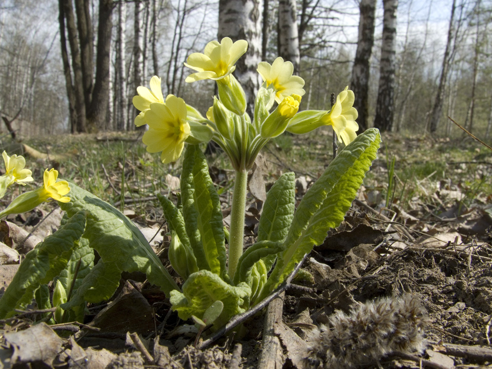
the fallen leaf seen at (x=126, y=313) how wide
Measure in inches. 0.8
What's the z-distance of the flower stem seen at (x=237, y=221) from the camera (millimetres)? 165
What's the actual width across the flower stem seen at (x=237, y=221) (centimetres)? 0.4
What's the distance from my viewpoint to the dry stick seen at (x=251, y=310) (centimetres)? 15.5
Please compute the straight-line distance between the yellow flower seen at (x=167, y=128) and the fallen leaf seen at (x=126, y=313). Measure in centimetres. 6.2
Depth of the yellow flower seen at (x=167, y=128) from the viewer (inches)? 6.0
